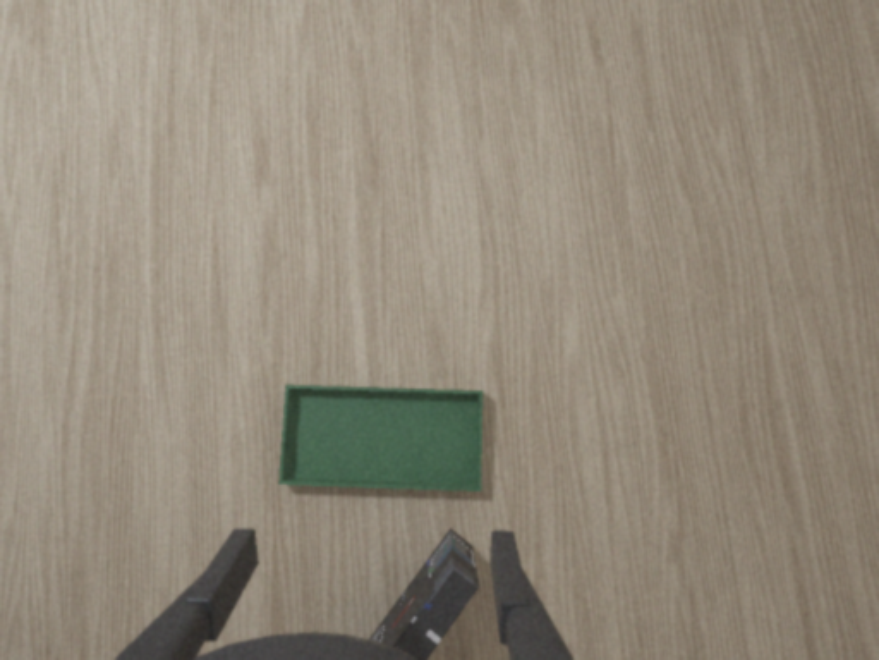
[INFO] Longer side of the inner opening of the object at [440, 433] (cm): 9.7
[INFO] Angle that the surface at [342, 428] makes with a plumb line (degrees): 90
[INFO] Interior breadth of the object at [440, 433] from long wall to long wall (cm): 4.6
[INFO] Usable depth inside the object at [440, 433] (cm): 0.8
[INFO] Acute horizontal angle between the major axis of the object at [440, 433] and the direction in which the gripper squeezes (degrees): 1
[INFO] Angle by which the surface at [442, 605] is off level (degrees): 0
